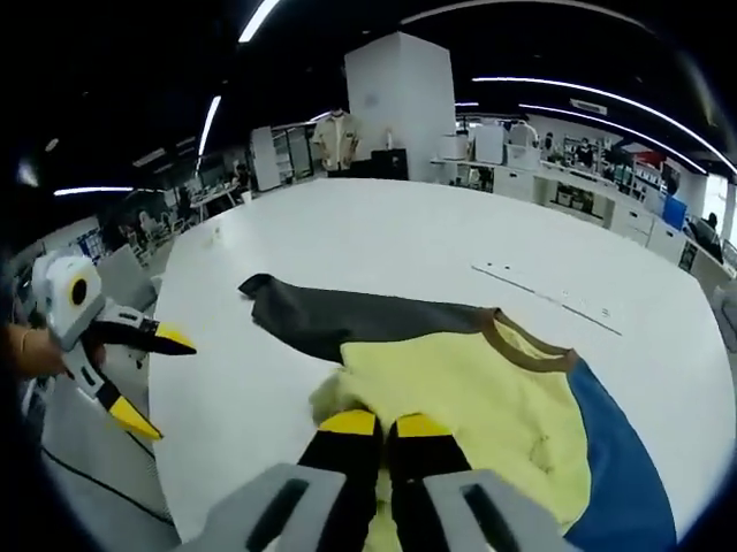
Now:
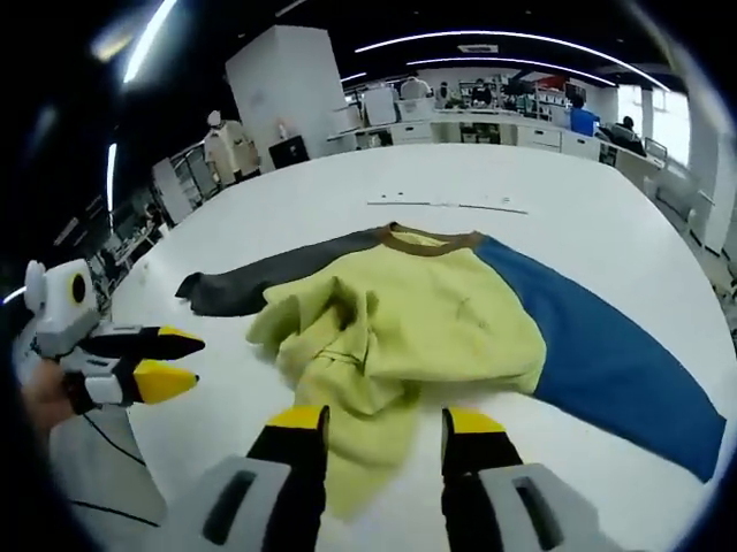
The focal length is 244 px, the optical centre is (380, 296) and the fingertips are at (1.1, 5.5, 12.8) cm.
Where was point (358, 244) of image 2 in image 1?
[456, 322]
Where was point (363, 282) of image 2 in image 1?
[451, 377]
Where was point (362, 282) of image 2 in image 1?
[450, 377]
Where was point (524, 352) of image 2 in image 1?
[569, 505]
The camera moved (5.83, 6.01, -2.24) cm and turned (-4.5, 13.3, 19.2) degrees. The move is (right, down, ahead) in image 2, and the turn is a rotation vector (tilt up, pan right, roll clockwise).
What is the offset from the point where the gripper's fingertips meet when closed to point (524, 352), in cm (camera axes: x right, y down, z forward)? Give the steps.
In image 1: (569, 505)
Lens distortion: too large to triangulate
Depth by eye ≈ 16.1 cm
Right of the camera ≈ 11.1 cm
Down from the camera ≈ 4.4 cm
Offset = (right, down, depth) - fingertips = (11.1, 4.4, 16.1) - (1.1, 5.5, 12.8) = (10.0, -1.1, 3.3) cm
Between the fingers? no
